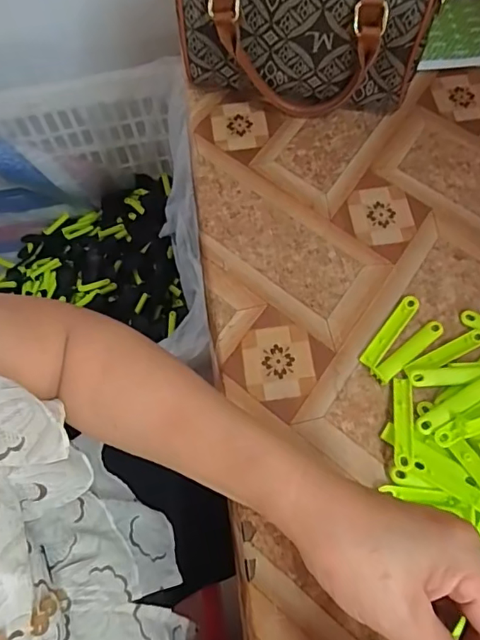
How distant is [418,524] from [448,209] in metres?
0.345

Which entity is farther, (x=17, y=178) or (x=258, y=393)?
(x=17, y=178)

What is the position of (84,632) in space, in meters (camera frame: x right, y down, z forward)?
(-0.113, 0.226, 0.369)

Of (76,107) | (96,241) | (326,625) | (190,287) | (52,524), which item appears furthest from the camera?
(96,241)

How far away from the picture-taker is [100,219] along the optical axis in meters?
1.305

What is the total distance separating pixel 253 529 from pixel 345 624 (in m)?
0.086

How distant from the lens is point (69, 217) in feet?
4.435

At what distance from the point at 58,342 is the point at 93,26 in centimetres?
122.6

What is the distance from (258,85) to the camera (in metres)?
0.537

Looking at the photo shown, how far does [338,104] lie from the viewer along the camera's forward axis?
537 millimetres

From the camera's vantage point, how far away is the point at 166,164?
1.261 metres

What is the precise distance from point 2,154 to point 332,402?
0.985m

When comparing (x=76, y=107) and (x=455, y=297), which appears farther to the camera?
(x=76, y=107)

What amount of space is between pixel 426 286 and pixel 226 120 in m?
0.277

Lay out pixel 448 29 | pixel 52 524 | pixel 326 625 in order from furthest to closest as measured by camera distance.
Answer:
pixel 448 29 → pixel 52 524 → pixel 326 625

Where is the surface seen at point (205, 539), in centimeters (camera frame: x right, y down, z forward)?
(-3.5, 22.6, 52.4)

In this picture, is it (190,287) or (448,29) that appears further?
(190,287)

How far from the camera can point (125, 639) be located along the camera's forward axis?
0.387 meters

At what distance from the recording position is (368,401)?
1.349 ft

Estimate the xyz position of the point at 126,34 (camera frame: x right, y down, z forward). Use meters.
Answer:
(-0.291, -0.732, 1.298)

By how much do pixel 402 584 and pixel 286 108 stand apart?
47.2 cm

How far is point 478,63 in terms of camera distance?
567 millimetres

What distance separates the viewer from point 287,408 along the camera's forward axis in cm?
41.2
